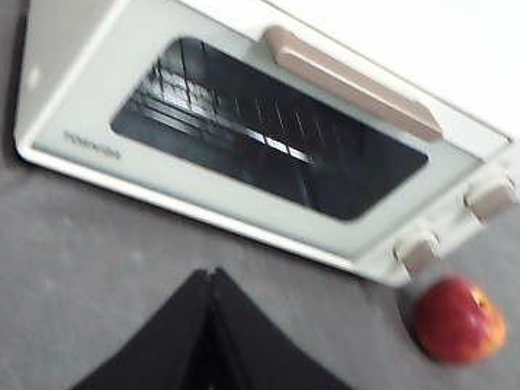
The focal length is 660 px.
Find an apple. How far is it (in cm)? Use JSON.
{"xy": [461, 329], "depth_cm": 56.6}
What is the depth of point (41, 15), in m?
0.479
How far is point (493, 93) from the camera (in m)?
0.475
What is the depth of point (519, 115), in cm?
47.5
